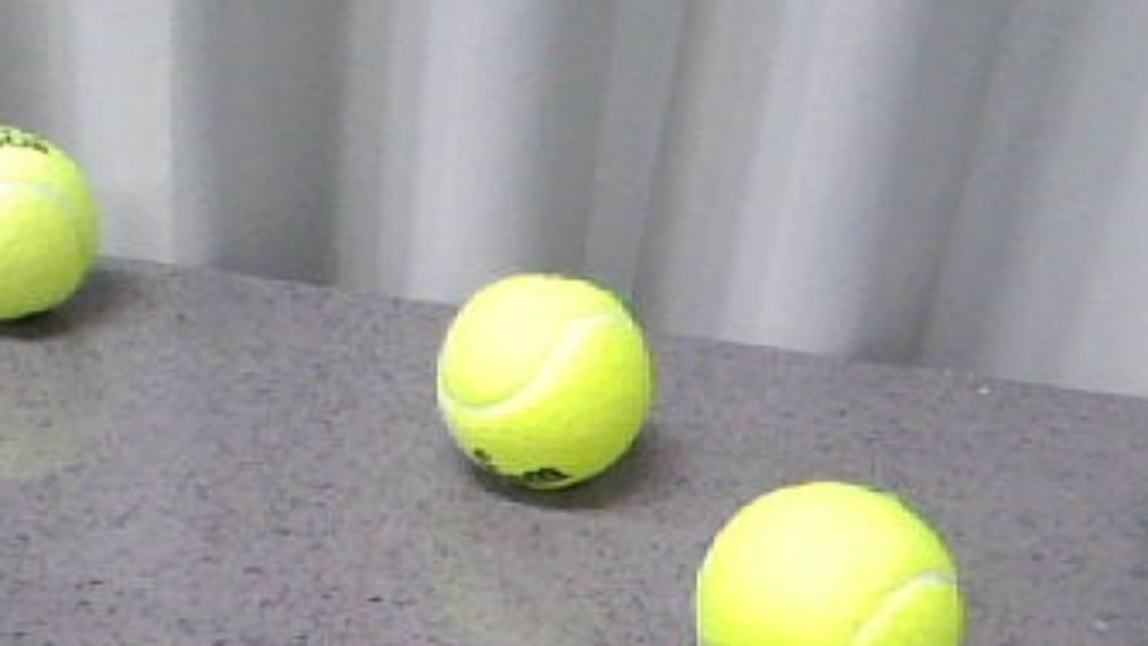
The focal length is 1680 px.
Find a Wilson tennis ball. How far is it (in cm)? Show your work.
Pixel: (541, 353)
Edges: (544, 275), (544, 487)
Span in the image = 487 - 275 = 212 px
Physical span ≈ 6.5 cm
Distance = focal length × physical span / span in the image = 1680 × 6.5 / 212 = 51.5 cm
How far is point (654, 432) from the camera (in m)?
0.58
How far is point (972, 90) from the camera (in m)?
0.62
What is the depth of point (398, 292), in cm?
67.5
